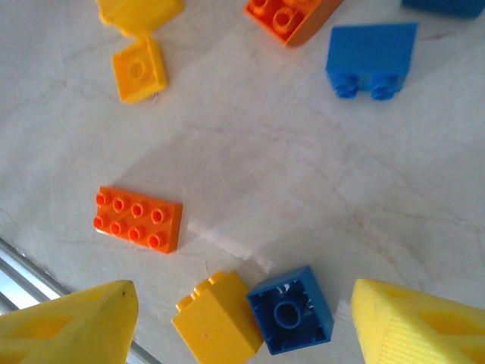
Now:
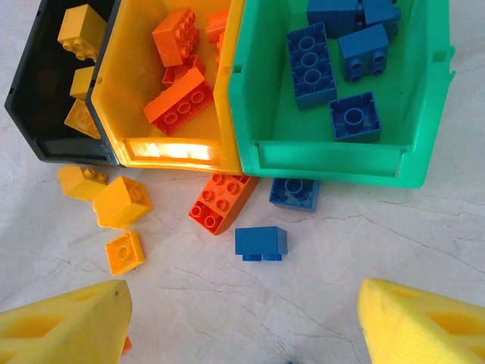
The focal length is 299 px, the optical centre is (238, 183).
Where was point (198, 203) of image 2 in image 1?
out of view
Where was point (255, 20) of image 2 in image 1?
out of view
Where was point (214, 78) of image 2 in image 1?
out of view
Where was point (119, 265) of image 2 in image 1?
[131, 88]
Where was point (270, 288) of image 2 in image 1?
[359, 142]
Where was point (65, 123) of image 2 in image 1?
out of view
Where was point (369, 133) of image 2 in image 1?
out of view
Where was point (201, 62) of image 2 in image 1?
out of view
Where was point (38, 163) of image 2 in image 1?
out of view
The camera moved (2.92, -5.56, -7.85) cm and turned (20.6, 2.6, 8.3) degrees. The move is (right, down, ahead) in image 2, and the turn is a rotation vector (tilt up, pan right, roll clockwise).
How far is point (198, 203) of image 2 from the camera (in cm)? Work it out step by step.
In image 1: out of view, so can't triangulate
Estimated depth ≈ 25.0 cm
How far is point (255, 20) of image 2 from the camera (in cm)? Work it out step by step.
In image 1: out of view, so can't triangulate
Estimated depth ≈ 20.0 cm
